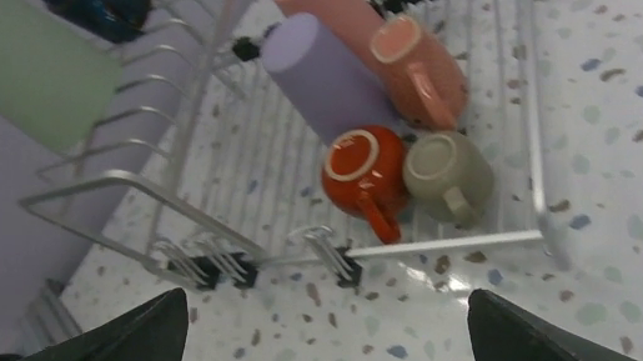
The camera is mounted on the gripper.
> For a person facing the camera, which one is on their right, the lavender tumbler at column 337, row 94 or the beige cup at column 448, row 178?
the lavender tumbler
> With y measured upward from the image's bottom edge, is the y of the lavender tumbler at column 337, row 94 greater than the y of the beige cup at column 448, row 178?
yes
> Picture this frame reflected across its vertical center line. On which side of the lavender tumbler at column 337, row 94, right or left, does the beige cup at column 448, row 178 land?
left
